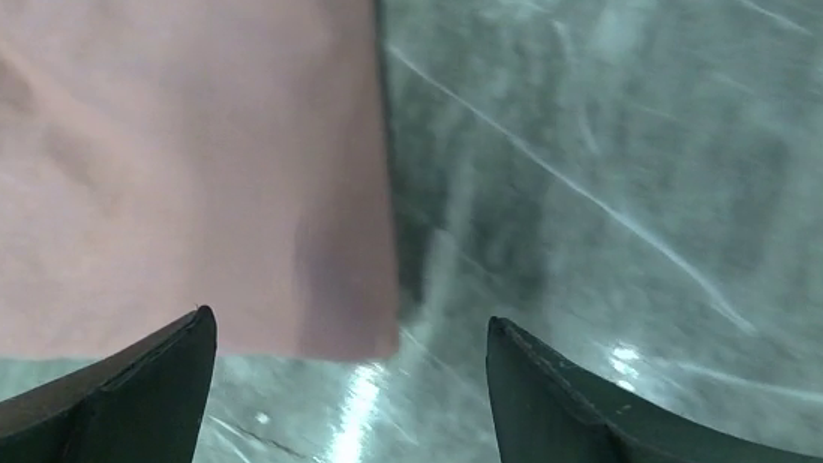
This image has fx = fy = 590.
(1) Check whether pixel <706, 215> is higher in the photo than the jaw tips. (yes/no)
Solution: yes
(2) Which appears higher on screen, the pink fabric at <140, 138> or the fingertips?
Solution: the pink fabric at <140, 138>
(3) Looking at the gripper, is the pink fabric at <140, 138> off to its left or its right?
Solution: left
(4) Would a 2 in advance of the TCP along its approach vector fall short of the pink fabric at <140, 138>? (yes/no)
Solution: yes
